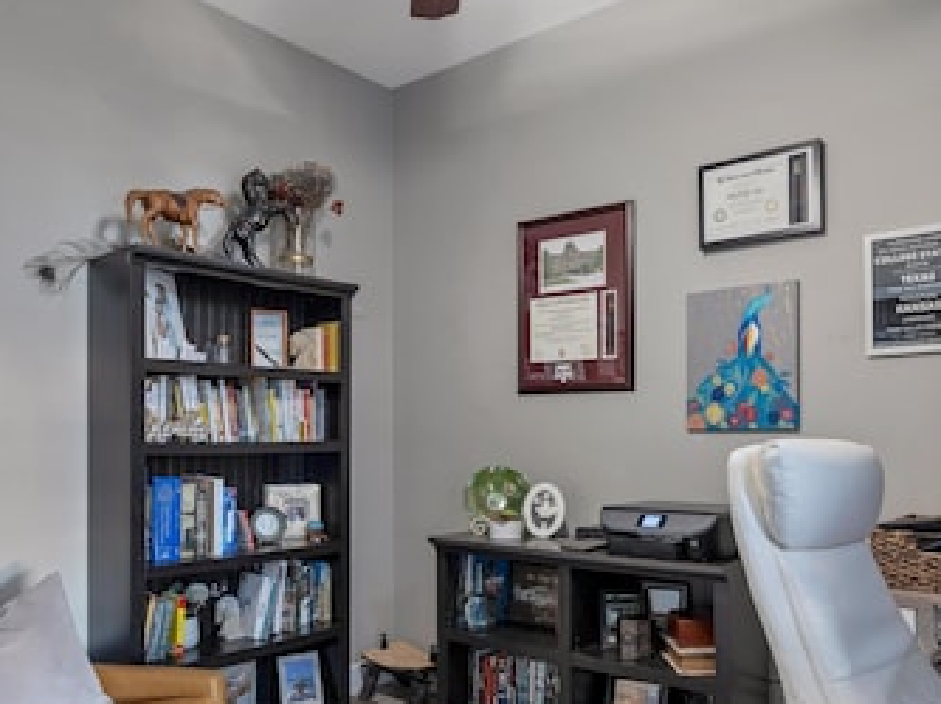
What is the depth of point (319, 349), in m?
3.238
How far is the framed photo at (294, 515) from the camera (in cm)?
324.2
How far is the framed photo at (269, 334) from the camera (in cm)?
320.1
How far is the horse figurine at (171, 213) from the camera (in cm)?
283.7
